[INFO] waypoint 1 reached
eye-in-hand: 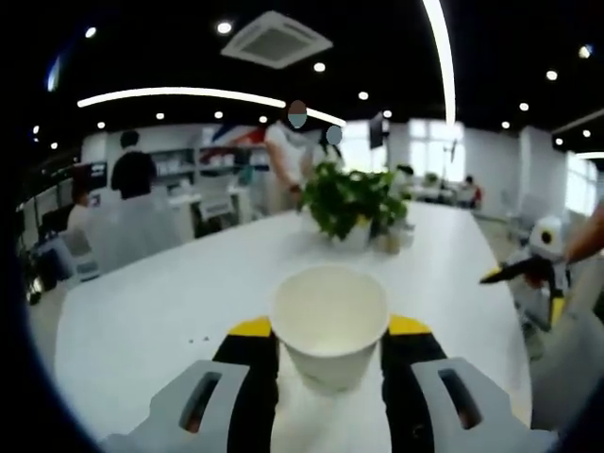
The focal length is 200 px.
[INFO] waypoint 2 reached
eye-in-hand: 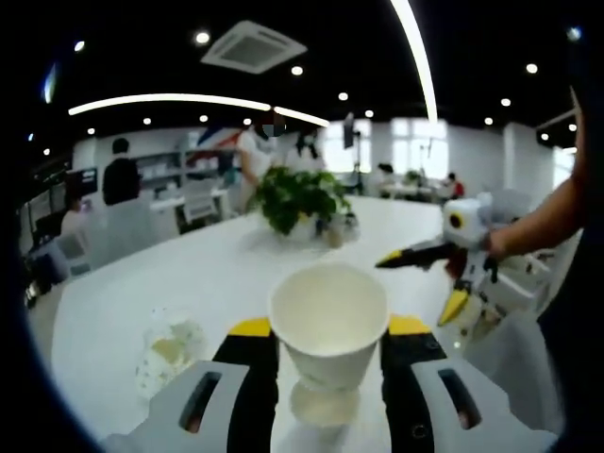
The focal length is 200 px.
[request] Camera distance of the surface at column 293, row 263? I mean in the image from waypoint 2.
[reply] About 25.3 inches
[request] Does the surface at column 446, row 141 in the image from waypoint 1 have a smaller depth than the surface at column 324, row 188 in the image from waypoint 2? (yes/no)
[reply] No
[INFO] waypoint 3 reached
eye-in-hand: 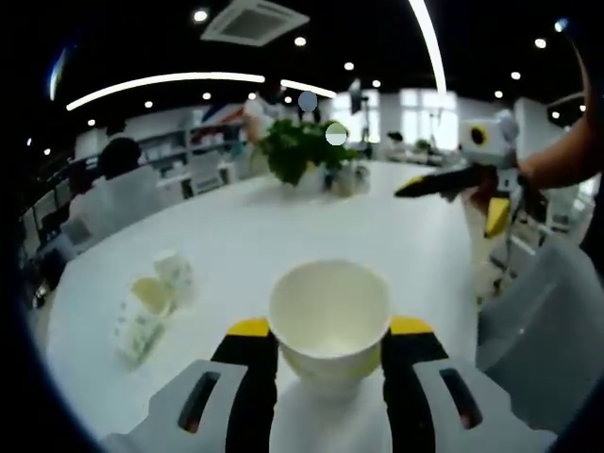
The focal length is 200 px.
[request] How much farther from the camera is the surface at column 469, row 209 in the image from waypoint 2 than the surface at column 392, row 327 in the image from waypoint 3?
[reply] 5.8 inches
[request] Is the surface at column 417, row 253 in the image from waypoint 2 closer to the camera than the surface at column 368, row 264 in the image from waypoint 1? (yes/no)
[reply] Yes
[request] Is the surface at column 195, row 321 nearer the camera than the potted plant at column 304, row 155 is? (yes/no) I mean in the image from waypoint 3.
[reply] Yes
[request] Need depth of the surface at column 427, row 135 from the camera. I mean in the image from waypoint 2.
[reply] About 171.1 inches
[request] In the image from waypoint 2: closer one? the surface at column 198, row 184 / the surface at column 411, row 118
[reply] The surface at column 198, row 184
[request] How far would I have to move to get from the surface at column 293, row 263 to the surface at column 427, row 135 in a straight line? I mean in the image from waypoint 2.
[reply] About 212.2 inches
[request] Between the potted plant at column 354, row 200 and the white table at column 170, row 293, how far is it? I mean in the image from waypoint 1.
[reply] About 23.3 inches
